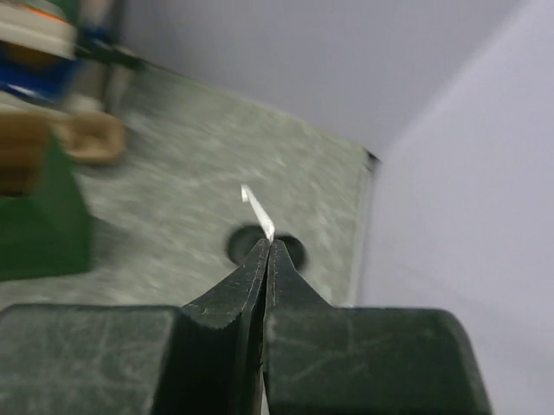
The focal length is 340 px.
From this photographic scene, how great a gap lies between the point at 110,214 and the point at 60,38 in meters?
0.297

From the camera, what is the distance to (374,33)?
2.083 ft

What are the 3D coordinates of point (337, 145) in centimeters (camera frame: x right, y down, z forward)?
(13.3, -15.0, 85.0)

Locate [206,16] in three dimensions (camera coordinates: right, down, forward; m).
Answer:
(-0.159, -0.390, 0.697)

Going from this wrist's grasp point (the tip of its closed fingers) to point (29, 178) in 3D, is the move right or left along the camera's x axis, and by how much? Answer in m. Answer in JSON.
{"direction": "left", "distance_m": 0.356}

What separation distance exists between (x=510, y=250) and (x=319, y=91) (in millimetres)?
535

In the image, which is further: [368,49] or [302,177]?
[302,177]

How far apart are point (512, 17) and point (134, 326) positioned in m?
0.693

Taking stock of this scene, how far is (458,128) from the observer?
0.577 metres

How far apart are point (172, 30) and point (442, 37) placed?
55.6 centimetres

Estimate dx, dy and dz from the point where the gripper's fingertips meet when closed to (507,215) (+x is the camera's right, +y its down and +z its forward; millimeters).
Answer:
(281, -6, 266)

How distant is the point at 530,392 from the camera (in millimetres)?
323

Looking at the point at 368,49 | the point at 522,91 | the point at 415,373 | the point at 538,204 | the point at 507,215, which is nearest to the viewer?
the point at 415,373

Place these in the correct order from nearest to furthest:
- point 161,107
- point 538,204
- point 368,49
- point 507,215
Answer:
point 538,204 < point 507,215 < point 368,49 < point 161,107

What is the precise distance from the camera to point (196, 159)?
0.730 metres

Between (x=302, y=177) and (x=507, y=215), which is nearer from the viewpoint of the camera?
(x=507, y=215)

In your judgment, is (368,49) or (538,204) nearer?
(538,204)

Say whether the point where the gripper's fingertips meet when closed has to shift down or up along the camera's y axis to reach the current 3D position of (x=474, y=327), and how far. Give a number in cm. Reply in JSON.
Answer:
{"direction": "down", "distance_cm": 13.0}

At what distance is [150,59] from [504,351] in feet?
2.953

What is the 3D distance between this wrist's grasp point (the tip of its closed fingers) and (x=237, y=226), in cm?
54.8

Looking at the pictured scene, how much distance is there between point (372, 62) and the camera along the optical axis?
68.7cm

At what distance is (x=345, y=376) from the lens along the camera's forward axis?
0.029 m

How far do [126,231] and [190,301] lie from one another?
0.176 metres

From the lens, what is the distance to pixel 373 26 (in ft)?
2.048

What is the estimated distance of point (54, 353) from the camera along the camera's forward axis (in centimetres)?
3.1

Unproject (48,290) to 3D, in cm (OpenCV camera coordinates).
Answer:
(-38.7, 14.0, 55.3)

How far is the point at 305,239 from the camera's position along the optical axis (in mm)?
716
